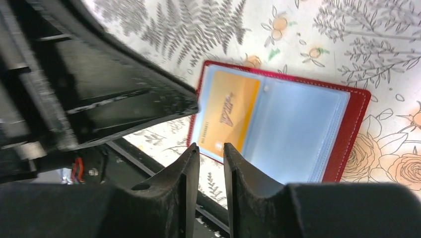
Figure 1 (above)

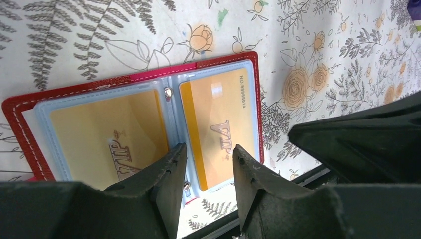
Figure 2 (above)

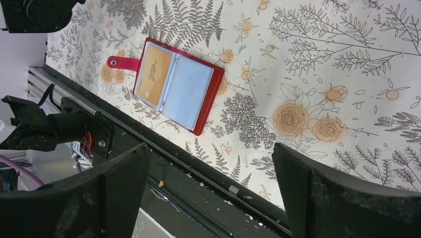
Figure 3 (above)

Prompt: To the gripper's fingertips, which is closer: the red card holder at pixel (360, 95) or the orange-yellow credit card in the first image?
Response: The orange-yellow credit card.

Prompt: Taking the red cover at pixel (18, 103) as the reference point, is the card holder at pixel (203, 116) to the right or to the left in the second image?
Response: Right.

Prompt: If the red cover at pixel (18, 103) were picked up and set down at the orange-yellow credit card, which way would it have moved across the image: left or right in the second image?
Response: Right.

